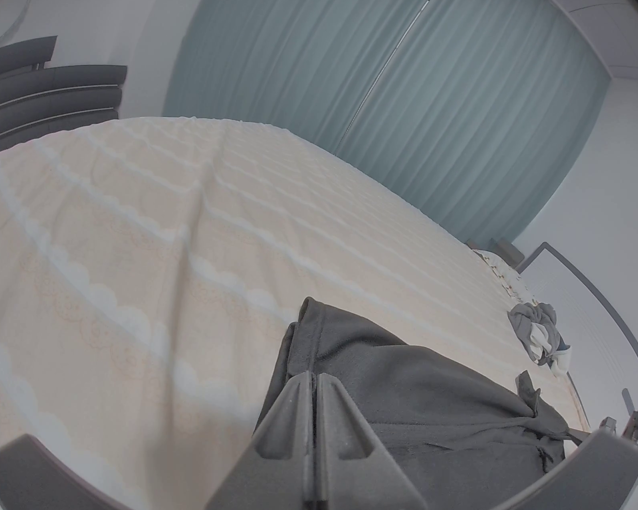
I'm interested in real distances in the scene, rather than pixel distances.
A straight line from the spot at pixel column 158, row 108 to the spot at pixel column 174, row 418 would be 93 inches long.
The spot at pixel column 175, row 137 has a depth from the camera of 13 inches.
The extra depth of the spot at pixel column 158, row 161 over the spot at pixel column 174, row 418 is 7 inches.
